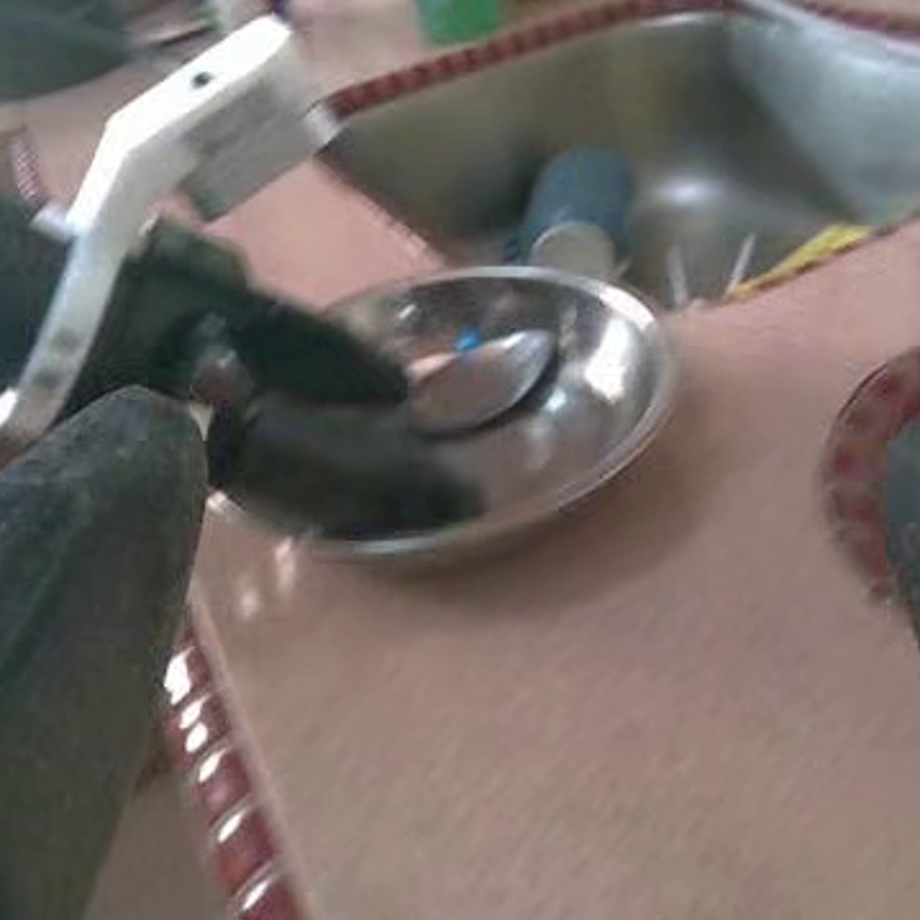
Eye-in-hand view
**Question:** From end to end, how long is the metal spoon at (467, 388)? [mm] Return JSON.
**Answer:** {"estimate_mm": 47}

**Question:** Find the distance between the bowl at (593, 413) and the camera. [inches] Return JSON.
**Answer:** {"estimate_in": 12.3}

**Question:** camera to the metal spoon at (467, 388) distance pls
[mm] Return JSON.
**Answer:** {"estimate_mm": 332}

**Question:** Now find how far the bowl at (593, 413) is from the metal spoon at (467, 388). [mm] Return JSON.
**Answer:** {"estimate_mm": 43}

